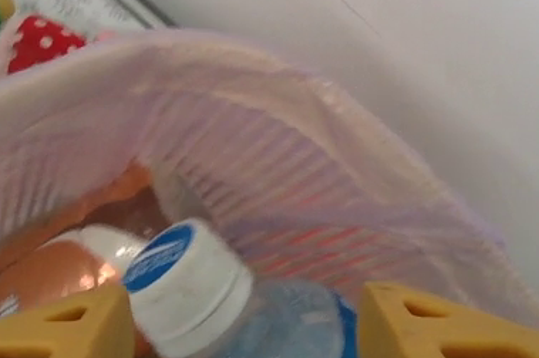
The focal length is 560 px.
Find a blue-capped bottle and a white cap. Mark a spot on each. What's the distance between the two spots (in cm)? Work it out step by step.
Blue-capped bottle: at (260, 351), depth ~ 14.6 cm
White cap: at (188, 286), depth ~ 14.1 cm
Gap across the image ~ 2.6 cm
Depth gap = 14.6 - 14.1 = 0.5 cm
Straight-line distance = sqrt(gap across the image**2 + depth gap**2) = sqrt(2.6**2 + 0.5**2) = 2.6 cm
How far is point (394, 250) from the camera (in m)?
0.20
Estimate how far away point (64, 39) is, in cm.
40.0
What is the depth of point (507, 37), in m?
0.40
